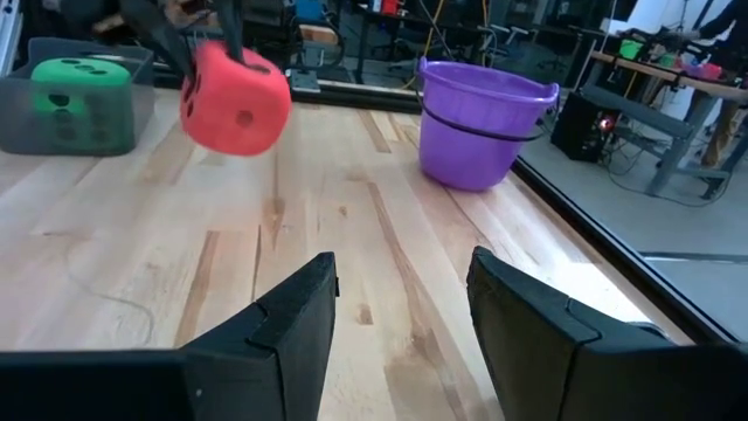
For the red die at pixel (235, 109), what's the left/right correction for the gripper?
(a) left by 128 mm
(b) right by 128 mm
a
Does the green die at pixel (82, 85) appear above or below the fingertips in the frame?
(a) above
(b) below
a
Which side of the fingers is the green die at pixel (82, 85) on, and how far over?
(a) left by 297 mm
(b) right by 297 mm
a
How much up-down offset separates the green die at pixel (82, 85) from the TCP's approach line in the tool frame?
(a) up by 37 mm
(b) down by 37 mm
a
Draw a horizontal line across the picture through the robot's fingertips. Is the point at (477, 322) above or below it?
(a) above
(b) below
b
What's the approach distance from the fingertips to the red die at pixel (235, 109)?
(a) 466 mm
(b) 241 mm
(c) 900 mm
b
